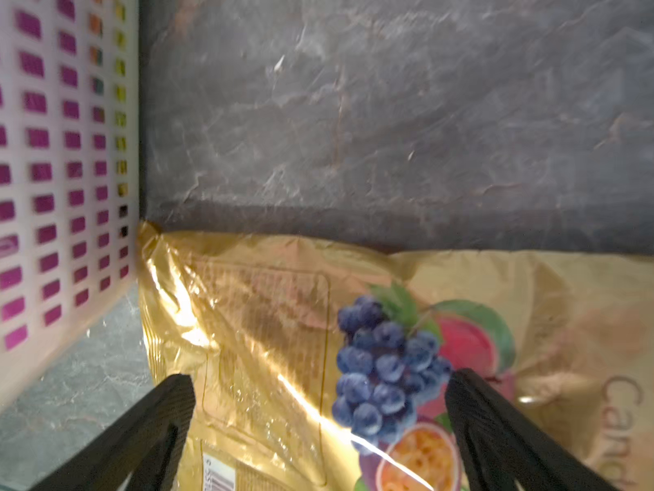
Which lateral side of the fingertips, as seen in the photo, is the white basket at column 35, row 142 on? left
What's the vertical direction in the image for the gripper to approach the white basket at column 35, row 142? up
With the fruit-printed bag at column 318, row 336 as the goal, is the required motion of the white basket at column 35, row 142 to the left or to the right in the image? right
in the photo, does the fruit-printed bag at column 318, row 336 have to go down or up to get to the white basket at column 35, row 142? up
